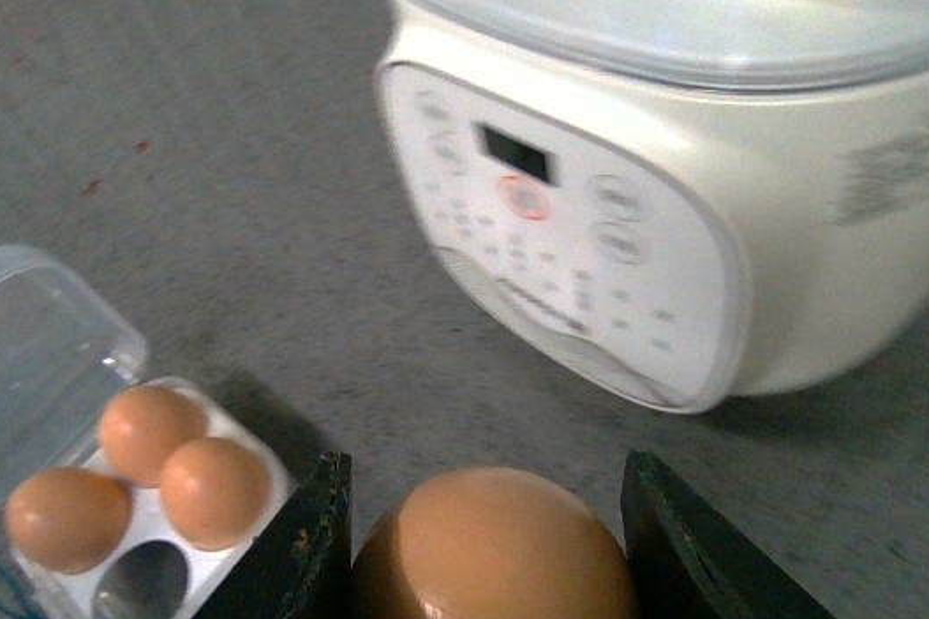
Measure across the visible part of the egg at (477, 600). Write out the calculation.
Actual size ≈ 3.5 cm
Edge pixels: (351, 600), (635, 600)
Size in pixels = 635 − 351 = 284 px
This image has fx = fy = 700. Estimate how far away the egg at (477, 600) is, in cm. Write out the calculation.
Depth = focal length × actual size / size in pixels = 700 × 3.5 / 284 = 8.6 cm
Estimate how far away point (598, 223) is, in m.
0.203
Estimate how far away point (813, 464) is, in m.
0.262
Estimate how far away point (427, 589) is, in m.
0.082
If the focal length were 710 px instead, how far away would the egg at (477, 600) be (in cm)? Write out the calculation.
Depth = focal length × actual size / size in pixels = 710 × 3.5 / 284 = 8.8 cm
